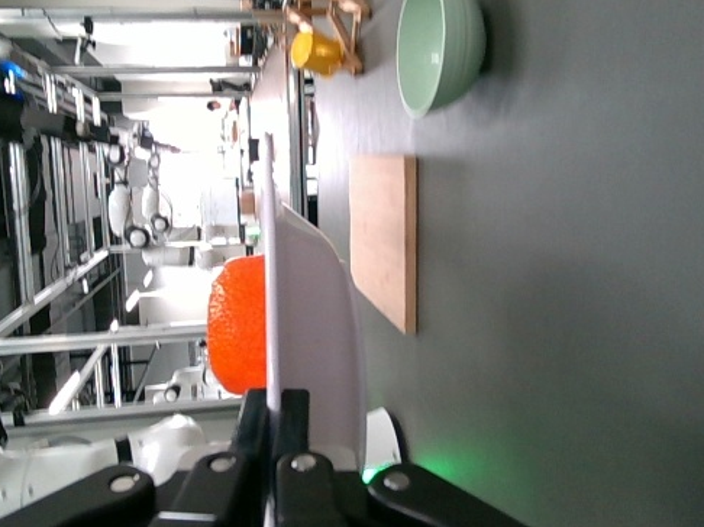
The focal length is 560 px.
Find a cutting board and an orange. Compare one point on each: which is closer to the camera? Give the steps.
Cutting board: pixel (383, 180), depth ~ 82.3 cm
Orange: pixel (235, 335), depth ~ 22.3 cm
Depths: 22.3 < 82.3
Closer to the camera: orange
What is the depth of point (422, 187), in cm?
70.7
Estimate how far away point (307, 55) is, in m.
0.970
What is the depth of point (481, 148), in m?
0.538
